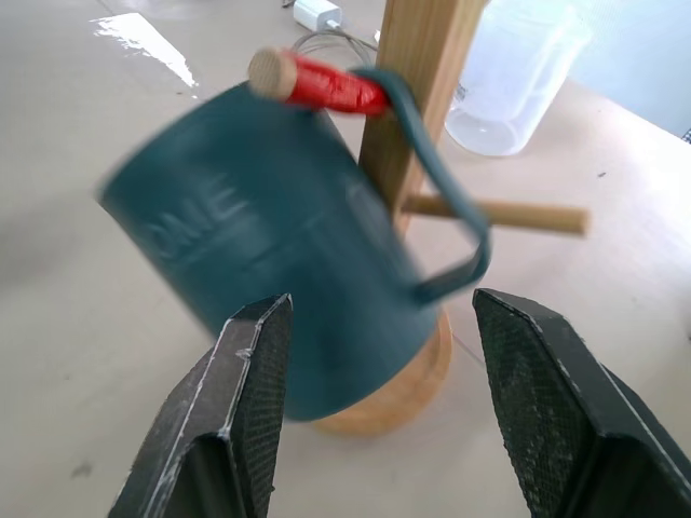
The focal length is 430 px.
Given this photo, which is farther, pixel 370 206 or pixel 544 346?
pixel 370 206

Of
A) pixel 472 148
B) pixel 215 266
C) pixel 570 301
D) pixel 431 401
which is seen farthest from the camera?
pixel 472 148

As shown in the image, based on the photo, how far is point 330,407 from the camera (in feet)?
0.426

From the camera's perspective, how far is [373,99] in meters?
0.116

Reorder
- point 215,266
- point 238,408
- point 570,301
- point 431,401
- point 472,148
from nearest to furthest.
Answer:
point 238,408 → point 215,266 → point 431,401 → point 570,301 → point 472,148

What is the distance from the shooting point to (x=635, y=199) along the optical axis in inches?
15.56

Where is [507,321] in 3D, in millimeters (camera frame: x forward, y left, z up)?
(83, -33, -12)

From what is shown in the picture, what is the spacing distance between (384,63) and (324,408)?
0.351 ft

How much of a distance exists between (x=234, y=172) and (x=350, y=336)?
0.185ft

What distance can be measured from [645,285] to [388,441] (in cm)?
25.1

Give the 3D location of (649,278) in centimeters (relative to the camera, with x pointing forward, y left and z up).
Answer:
(32.7, -24.1, -1.6)

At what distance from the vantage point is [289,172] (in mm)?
117

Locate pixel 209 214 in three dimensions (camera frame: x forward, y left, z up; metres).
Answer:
(0.113, 0.034, 0.012)

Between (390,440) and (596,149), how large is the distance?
393 mm

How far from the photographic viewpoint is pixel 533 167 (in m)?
0.399

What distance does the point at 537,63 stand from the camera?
12.49 inches

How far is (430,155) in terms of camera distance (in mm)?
122

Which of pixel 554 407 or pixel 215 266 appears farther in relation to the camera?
pixel 215 266

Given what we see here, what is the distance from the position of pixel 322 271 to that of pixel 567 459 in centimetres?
7.4

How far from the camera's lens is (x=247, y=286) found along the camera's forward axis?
117mm

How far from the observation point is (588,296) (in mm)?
306

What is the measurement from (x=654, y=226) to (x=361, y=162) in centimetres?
34.6

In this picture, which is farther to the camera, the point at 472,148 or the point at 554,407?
the point at 472,148
